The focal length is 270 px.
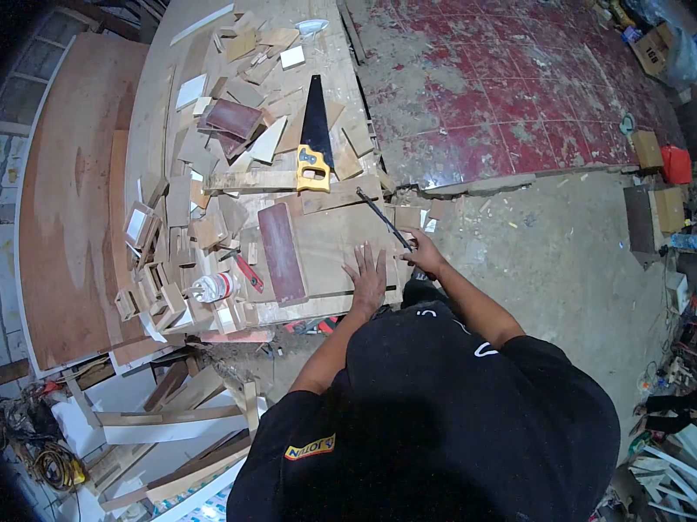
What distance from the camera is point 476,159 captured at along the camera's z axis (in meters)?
1.187

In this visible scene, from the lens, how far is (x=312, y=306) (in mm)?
784

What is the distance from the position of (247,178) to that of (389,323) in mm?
605

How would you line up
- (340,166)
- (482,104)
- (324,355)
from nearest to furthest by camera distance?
1. (324,355)
2. (340,166)
3. (482,104)

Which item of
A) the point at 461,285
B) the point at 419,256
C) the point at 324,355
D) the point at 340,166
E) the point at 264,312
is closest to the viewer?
the point at 324,355

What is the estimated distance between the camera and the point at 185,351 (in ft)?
5.480

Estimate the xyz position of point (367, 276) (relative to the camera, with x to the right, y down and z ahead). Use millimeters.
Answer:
(49, 38, 669)

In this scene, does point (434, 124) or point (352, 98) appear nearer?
point (352, 98)

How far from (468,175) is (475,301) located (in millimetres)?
953

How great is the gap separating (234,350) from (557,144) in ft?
8.040

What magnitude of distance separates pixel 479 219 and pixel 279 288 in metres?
1.110

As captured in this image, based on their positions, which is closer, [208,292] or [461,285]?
[461,285]

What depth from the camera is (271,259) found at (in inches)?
29.32

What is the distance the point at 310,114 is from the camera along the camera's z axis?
0.726 meters

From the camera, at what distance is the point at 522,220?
49.63 inches

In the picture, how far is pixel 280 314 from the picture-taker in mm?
801

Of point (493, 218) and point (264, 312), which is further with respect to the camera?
point (493, 218)

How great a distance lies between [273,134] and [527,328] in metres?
1.612

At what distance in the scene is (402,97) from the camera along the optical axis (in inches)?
48.43

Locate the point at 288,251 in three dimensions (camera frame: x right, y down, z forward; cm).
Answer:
(-16.8, -2.6, 73.4)

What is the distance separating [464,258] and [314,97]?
1086mm

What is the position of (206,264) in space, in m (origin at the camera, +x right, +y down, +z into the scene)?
(-0.478, 0.007, 0.815)

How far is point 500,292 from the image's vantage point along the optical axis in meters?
1.324
